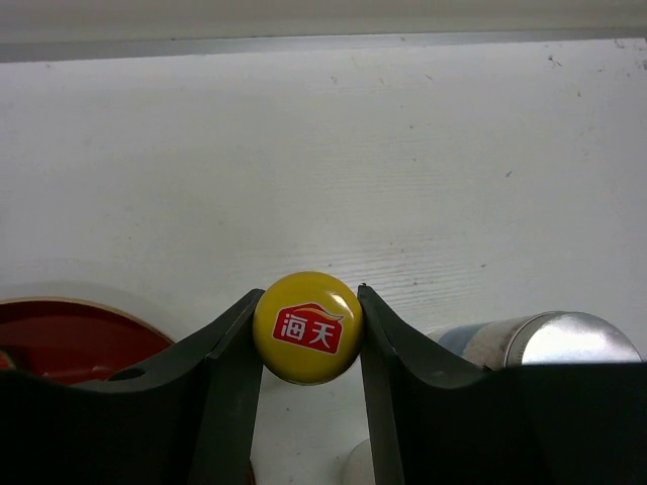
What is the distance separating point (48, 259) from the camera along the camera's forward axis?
0.30m

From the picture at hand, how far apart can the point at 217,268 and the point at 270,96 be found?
0.525 ft

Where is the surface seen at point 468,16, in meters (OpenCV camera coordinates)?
(0.137, -0.219, 0.376)

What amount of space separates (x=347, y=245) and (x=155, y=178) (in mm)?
166

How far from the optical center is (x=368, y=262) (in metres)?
0.32

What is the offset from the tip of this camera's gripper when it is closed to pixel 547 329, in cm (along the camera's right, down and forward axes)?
(9.9, 1.6, 1.8)

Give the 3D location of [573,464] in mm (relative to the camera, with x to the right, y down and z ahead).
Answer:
(18, 16, 29)

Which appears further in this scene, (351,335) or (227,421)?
(351,335)

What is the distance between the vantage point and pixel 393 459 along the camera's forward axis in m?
0.07

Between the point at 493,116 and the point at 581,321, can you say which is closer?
the point at 581,321

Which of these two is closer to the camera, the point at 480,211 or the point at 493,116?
the point at 480,211

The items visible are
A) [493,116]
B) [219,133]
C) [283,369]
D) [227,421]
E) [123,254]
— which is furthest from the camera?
[493,116]

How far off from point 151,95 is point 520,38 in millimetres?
366

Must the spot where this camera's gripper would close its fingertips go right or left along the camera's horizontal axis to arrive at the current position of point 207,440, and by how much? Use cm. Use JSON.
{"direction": "left", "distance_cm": 1.7}

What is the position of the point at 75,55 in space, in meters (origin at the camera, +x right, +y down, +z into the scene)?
(-0.224, -0.172, 0.352)

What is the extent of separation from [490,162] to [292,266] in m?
0.20

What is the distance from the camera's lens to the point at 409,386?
2.44 inches

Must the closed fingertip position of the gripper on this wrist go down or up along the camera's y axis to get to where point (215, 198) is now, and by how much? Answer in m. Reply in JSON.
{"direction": "up", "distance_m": 0.058}

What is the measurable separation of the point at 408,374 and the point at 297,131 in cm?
30.5

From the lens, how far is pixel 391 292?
0.32m

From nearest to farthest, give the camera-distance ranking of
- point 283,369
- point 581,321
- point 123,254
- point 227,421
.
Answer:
point 227,421 < point 283,369 < point 581,321 < point 123,254

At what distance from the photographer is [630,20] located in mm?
407

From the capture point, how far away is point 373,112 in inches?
14.11

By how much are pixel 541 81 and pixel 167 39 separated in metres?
0.36

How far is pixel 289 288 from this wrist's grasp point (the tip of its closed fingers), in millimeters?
31

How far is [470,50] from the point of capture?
392mm

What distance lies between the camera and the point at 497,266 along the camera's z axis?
0.33 m
